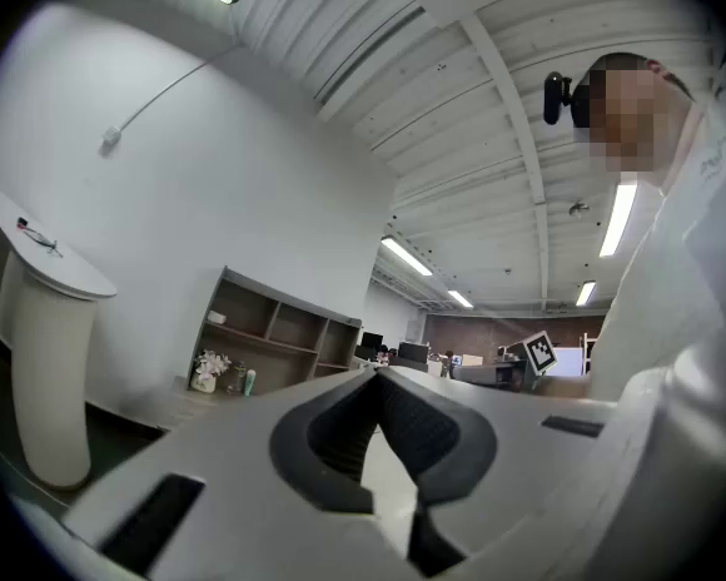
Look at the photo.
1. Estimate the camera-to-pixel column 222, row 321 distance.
76.4 cm.
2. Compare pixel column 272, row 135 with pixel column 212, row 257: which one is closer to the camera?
Pixel column 212, row 257.
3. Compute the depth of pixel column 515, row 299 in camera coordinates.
387.0 cm.
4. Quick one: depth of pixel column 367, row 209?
150.0 cm.
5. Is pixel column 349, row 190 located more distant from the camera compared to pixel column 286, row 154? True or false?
True.
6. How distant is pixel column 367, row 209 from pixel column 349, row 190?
21.9 cm.
